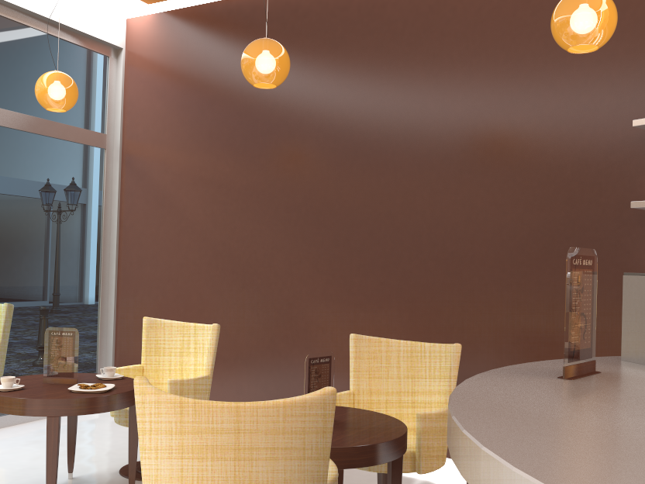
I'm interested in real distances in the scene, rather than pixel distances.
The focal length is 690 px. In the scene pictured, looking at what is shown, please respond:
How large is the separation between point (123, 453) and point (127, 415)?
80 cm

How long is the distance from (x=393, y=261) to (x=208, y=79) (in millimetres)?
2509

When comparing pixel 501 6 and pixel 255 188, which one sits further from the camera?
pixel 255 188

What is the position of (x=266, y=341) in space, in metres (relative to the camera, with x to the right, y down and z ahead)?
(-0.48, 0.85, 5.83)

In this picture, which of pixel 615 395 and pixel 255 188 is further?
pixel 255 188

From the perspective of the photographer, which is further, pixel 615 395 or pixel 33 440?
pixel 33 440

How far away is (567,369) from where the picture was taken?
7.06 ft

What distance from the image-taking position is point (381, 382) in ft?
13.8

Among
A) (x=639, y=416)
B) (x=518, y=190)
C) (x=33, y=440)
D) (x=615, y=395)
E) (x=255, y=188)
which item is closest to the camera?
(x=639, y=416)

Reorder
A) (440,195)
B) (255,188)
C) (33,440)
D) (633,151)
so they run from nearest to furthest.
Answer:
(633,151), (440,195), (33,440), (255,188)

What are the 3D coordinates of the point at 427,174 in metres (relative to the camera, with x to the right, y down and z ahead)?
(0.77, -0.49, 5.06)

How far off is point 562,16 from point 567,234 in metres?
1.54

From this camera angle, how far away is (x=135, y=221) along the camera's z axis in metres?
6.63

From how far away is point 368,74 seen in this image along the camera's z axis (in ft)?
17.7

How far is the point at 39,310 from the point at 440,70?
155 inches

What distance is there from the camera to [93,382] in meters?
4.17

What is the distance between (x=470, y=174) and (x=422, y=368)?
4.86 feet

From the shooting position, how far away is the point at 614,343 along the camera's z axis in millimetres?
4059

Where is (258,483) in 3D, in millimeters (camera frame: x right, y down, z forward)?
(-206, 778, 2199)

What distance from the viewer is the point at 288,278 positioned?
5.74 meters

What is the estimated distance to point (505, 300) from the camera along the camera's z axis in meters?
4.60

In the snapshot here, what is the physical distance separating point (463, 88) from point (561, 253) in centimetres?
138

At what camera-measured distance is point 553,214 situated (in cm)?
439
